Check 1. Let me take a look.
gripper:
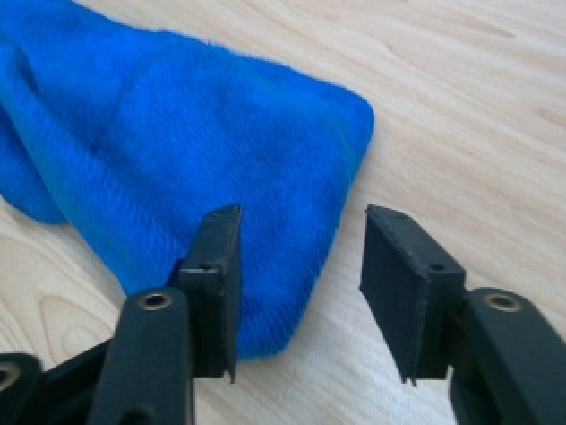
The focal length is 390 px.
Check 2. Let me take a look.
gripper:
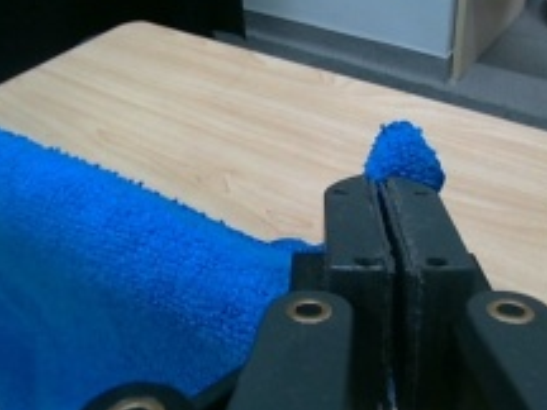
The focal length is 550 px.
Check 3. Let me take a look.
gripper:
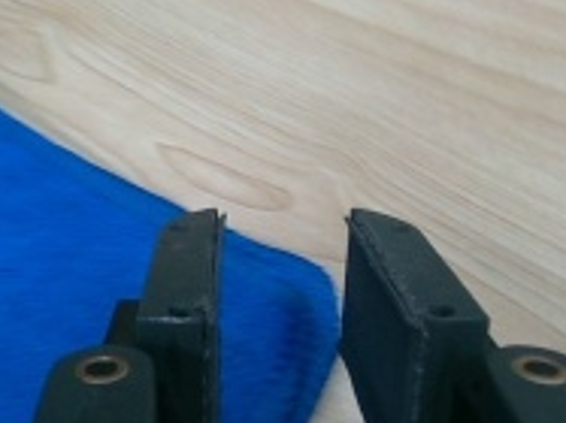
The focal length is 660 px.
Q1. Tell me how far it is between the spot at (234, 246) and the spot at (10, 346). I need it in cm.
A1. 5.3

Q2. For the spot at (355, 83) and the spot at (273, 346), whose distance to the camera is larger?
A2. spot at (355, 83)

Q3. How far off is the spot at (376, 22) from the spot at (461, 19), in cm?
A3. 2.4

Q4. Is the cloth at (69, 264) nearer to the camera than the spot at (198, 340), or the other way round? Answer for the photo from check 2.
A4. spot at (198, 340)

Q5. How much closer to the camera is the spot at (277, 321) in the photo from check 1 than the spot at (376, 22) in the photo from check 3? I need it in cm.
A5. 6.9

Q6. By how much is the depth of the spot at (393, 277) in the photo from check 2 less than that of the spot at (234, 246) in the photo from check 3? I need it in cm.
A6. 6.9

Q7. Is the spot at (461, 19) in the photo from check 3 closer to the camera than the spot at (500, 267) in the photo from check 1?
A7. No.

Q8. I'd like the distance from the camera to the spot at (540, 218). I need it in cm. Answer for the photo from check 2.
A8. 35.4

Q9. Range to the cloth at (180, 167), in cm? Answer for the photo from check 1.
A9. 16.8

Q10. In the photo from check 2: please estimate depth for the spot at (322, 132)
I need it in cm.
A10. 45.6

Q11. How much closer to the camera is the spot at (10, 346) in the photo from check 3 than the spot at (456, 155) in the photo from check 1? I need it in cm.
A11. 5.7

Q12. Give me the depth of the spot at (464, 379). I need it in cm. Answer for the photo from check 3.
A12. 7.4

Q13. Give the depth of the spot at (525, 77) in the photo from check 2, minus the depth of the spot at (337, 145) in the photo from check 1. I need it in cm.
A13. 137.5

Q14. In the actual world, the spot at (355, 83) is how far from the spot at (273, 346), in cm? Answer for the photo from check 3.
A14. 7.8

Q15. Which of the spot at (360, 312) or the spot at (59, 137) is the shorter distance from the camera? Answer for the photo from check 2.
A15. spot at (360, 312)

